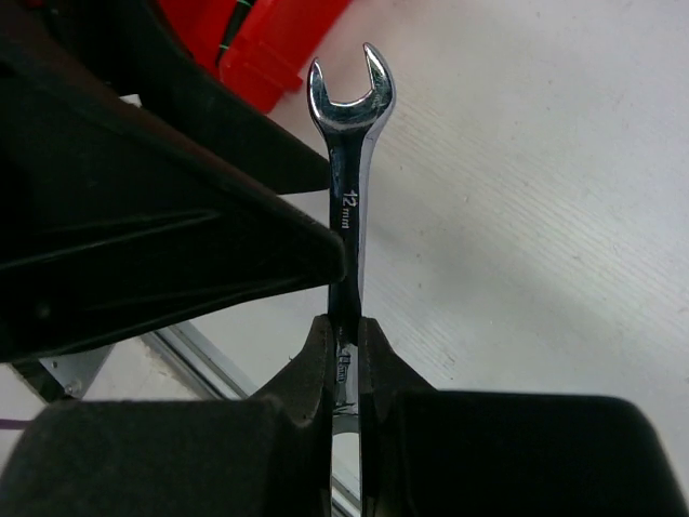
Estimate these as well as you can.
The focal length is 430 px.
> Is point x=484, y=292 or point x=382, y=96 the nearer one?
point x=382, y=96
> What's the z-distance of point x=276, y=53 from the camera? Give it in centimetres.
26.8
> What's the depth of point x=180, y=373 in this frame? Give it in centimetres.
35.0
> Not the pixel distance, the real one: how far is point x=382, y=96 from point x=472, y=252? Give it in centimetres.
18.6
